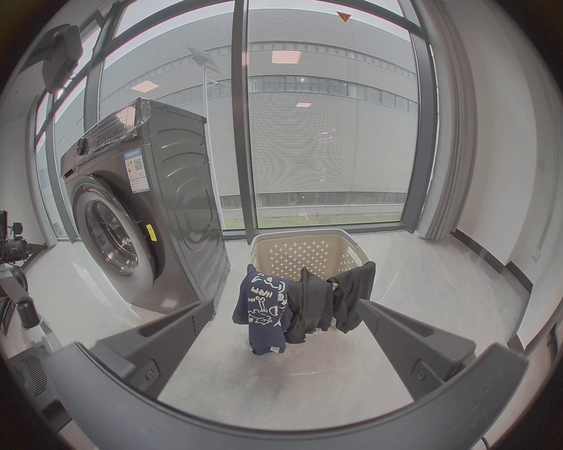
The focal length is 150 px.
Operator: The point at 189,152 — depth?
Robot: 46.3 cm
Operator: depth from camera for the point at 165,278
Robot: 44.4 cm
Operator: Please determine how far apart the point at 299,177 and the point at 189,152 are.
Robot: 79.6 cm
